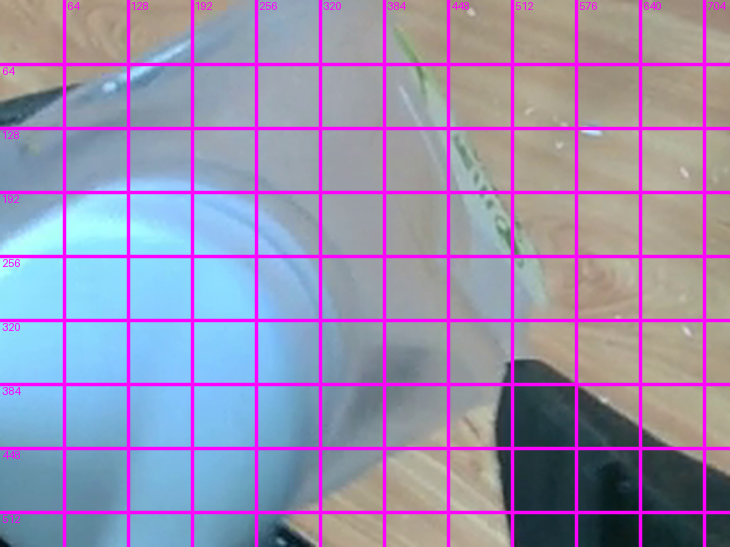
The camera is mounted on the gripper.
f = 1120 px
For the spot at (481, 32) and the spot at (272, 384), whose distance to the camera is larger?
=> The spot at (481, 32).
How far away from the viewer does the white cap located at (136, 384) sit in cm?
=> 11 cm.
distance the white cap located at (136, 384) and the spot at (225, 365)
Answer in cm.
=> 1 cm.
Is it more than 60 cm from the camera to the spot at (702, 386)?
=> No.
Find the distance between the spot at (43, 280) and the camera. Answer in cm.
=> 10 cm.
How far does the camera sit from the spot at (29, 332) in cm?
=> 10 cm.
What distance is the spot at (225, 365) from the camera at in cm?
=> 10 cm.
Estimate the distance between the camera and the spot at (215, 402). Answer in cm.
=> 10 cm.
